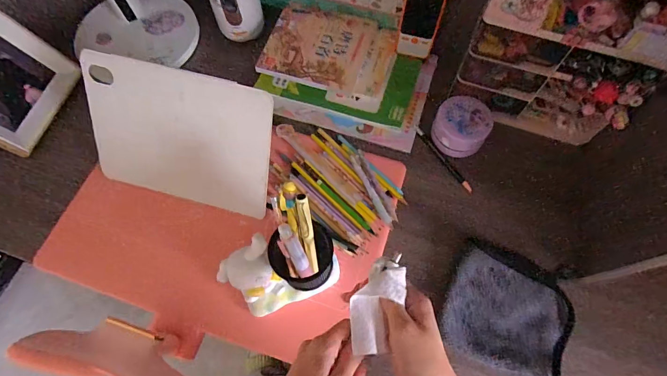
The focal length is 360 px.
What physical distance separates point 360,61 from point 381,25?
3.53 inches

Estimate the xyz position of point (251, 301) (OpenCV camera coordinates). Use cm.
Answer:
(-10.5, 14.5, 46.2)

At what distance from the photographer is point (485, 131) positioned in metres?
0.532

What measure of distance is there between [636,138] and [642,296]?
21.6cm

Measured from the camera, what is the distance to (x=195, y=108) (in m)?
0.491

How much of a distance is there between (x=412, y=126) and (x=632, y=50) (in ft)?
0.938

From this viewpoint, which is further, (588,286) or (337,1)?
(337,1)

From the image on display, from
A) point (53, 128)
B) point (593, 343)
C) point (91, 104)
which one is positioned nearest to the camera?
point (593, 343)

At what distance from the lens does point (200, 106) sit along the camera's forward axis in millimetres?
487

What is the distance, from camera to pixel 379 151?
0.586m

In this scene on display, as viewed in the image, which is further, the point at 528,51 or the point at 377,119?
the point at 377,119

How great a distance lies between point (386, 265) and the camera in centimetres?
32.6

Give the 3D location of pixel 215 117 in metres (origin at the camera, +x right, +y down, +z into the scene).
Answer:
(-0.160, -0.095, 0.490)

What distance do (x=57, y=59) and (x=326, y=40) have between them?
0.462 m

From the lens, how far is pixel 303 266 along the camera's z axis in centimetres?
43.4

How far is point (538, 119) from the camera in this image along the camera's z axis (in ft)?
1.927

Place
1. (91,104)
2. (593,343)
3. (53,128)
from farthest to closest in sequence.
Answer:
(53,128)
(91,104)
(593,343)

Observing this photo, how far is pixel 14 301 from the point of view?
44.96 inches

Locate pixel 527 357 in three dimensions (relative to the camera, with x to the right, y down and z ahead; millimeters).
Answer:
(237, 206, 438)

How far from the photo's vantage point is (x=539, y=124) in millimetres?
591

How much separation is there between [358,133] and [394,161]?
0.074 metres

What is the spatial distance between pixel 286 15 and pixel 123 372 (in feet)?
1.900

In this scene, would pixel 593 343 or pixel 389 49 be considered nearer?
pixel 593 343
